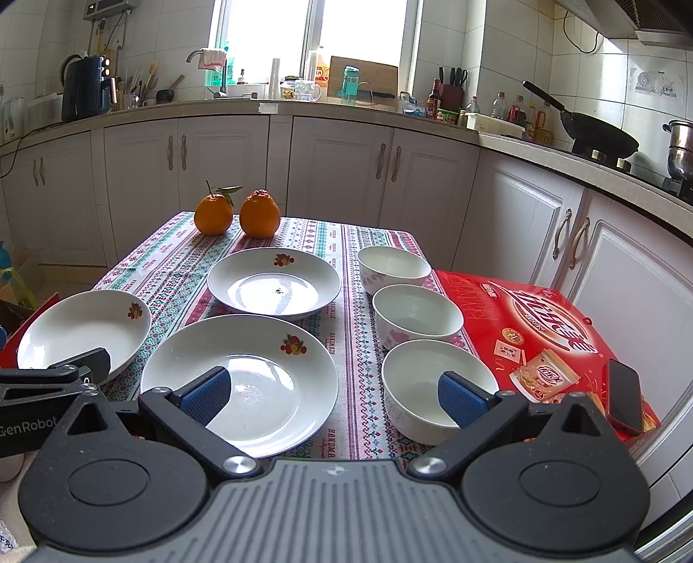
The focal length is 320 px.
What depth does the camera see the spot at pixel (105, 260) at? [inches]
51.5 in.
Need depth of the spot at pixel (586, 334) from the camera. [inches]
18.9 in.
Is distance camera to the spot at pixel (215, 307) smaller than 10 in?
No.
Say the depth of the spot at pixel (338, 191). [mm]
1235 mm.
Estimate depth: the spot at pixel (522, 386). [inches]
14.3 in.
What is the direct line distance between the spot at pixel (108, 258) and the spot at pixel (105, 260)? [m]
0.027 m.
